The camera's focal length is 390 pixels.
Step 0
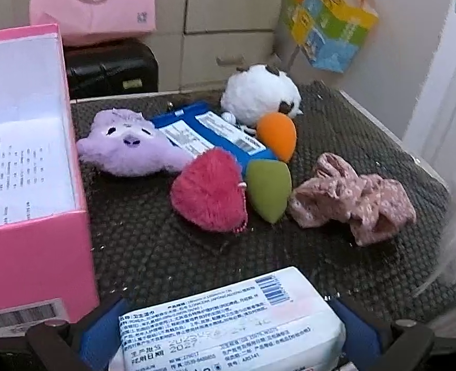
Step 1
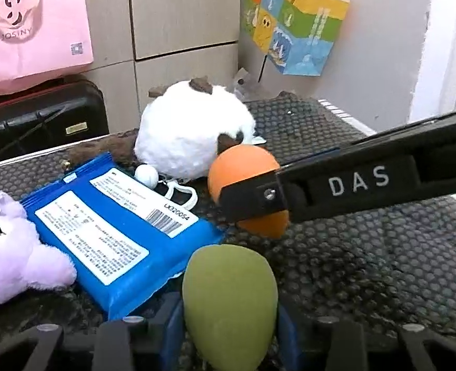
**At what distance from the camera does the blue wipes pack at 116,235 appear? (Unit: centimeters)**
22.0

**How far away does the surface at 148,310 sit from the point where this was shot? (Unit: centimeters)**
19.2

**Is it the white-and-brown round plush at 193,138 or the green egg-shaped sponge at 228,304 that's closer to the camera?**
green egg-shaped sponge

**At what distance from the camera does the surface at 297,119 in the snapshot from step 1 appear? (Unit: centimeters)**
38.5

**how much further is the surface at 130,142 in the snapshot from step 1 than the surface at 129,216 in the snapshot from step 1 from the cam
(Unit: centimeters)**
9.1

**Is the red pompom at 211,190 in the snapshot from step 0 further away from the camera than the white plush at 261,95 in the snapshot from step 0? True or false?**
false

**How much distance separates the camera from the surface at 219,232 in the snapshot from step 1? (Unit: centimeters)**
22.5

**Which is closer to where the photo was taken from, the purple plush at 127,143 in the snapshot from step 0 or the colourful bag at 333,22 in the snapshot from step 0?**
purple plush

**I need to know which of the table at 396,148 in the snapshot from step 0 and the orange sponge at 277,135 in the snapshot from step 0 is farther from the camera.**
table

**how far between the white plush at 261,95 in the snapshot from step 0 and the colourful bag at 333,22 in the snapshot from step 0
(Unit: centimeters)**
61.6

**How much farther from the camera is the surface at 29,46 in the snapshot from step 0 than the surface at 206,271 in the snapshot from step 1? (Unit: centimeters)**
20.3

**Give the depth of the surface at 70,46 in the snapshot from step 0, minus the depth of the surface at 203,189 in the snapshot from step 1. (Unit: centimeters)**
64.0

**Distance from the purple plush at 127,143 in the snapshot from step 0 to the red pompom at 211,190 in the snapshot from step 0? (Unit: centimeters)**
9.2

